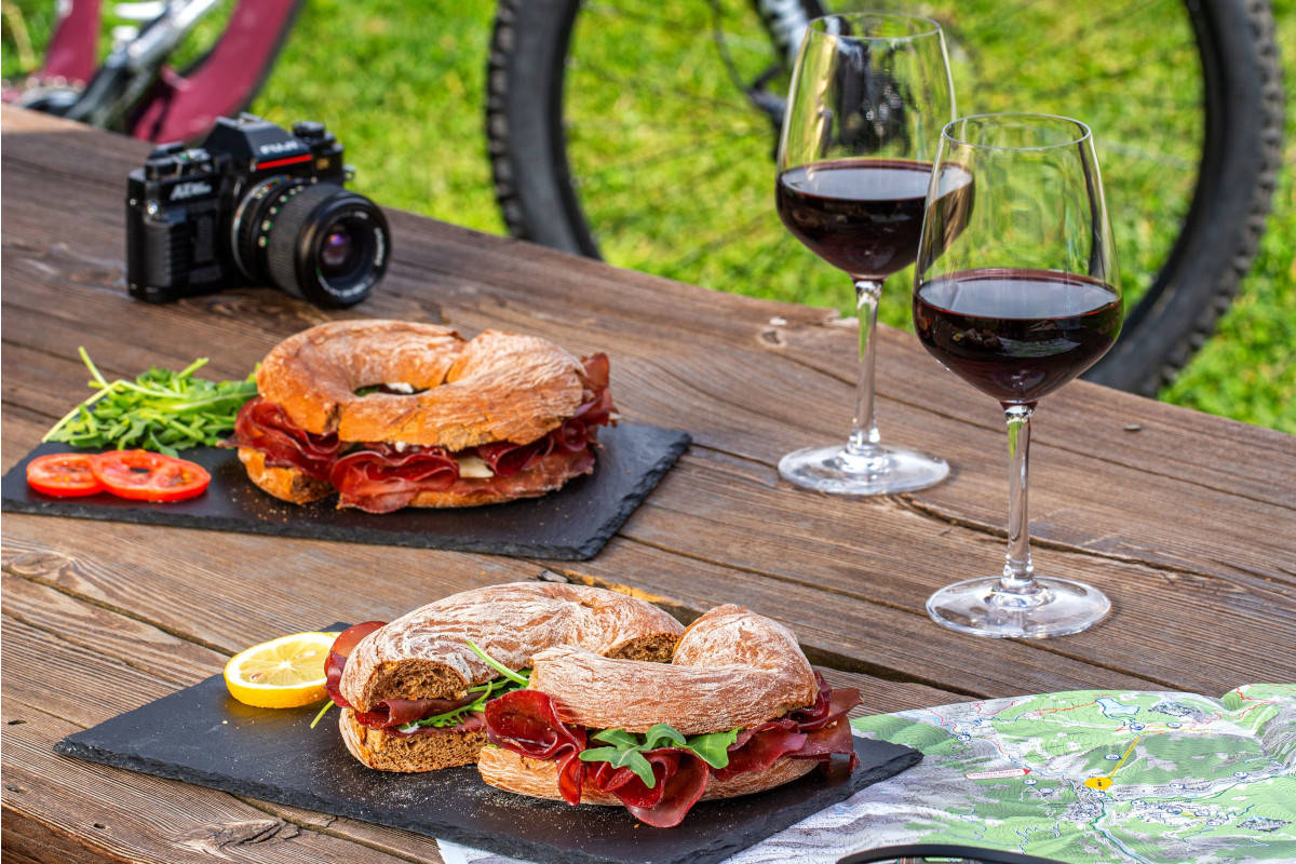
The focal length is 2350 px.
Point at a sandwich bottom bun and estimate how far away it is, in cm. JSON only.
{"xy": [547, 779], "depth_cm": 85.1}
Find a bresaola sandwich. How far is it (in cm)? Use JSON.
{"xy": [589, 700], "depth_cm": 84.0}
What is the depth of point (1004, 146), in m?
0.934
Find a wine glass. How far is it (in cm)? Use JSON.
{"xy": [1015, 320], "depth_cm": 94.6}
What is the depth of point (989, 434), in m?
1.228
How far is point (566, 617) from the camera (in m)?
0.898
